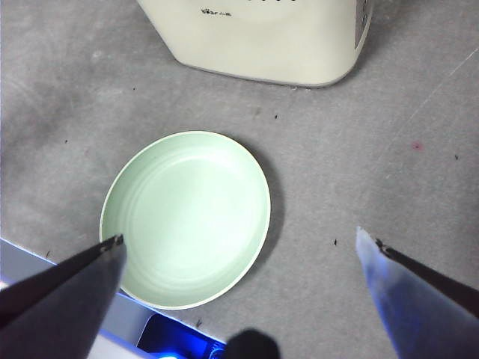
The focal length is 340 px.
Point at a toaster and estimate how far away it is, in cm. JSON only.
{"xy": [298, 43], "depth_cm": 33.0}
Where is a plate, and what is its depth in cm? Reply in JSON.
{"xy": [188, 206], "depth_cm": 39.0}
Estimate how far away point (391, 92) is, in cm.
38.3
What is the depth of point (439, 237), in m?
0.320
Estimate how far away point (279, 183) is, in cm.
37.9
